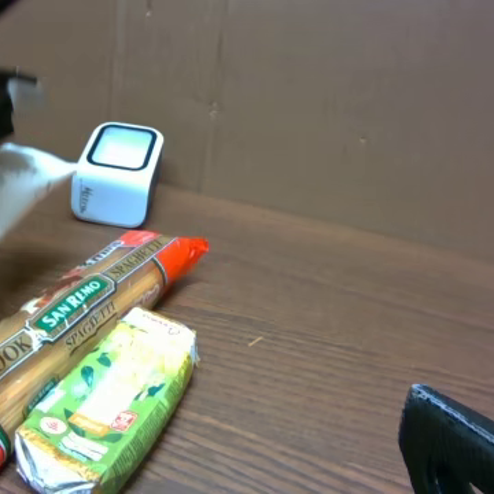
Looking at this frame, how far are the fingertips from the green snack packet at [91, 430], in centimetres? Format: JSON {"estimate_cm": 17}
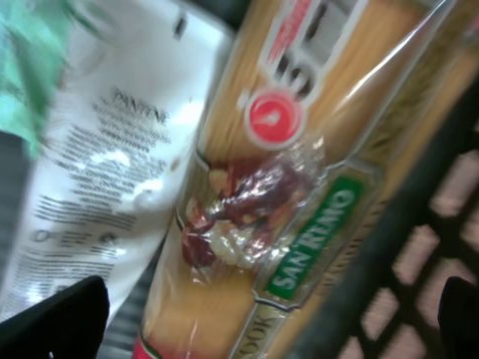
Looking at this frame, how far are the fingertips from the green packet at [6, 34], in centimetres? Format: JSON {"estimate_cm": 12}
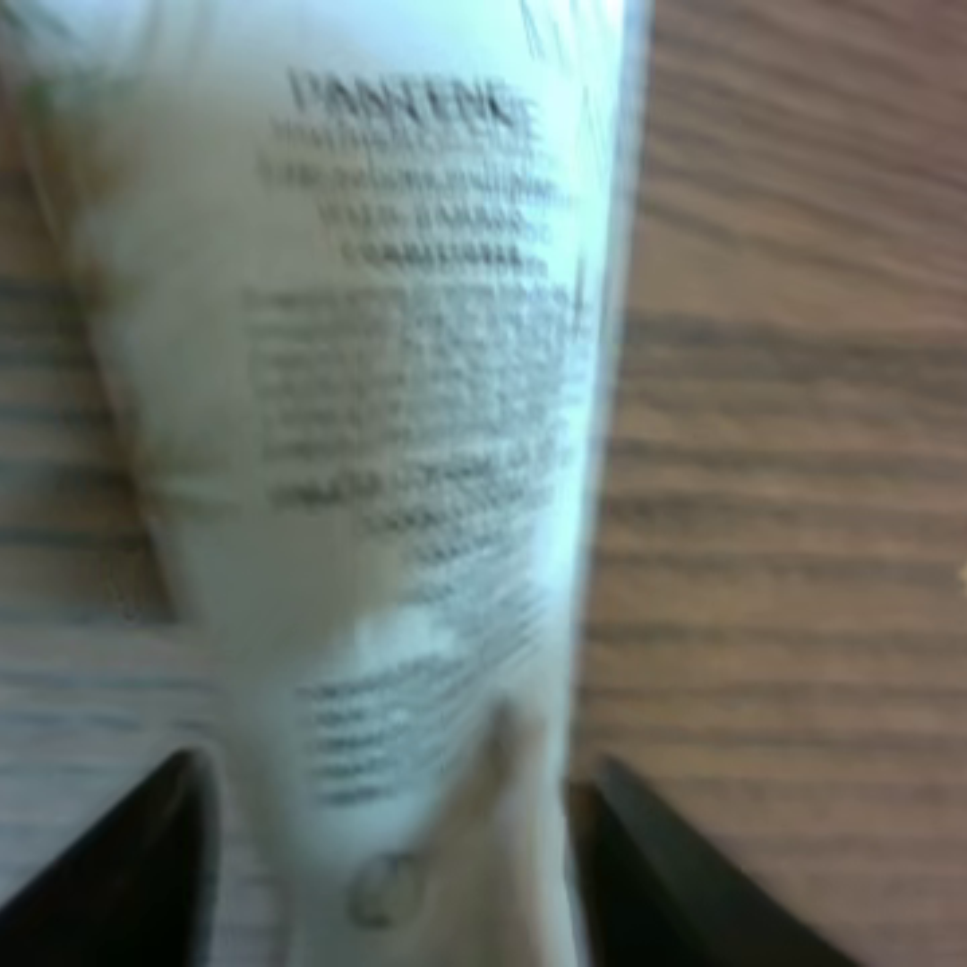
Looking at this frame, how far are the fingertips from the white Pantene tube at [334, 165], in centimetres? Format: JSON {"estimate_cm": 7}
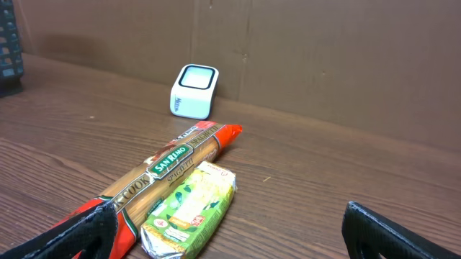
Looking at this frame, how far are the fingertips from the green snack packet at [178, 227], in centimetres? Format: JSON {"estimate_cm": 17}
